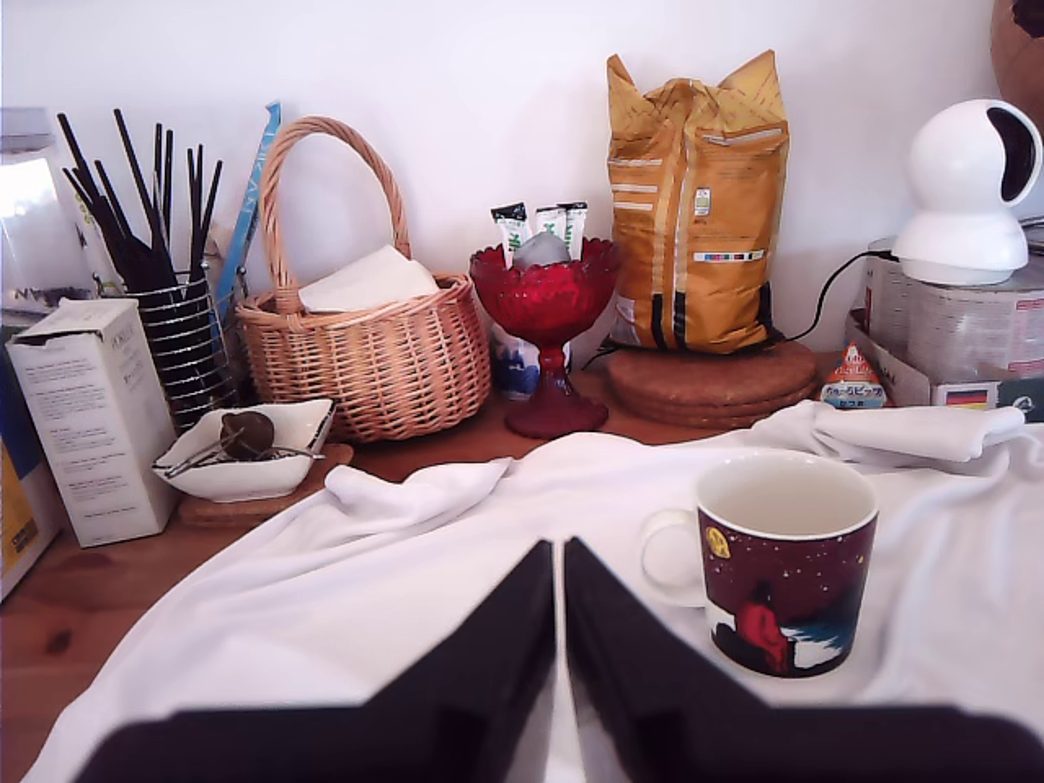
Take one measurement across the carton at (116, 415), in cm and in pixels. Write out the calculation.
Real size ≈ 9.2 cm
Edges: (40, 438), (165, 401)
Apparent size = √((165 - 40)² + (438 - 401)²) = 130 px
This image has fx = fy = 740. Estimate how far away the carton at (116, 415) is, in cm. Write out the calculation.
Distance from the camera = focal length × real size / apparent size = 740 × 9.2 / 130 = 52.4 cm
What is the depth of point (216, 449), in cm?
53.6
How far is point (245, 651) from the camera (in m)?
0.382
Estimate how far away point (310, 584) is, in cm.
42.7
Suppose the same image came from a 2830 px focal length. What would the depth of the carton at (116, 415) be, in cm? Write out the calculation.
Distance from the camera = focal length × real size / apparent size = 2830 × 9.2 / 130 = 200.3 cm
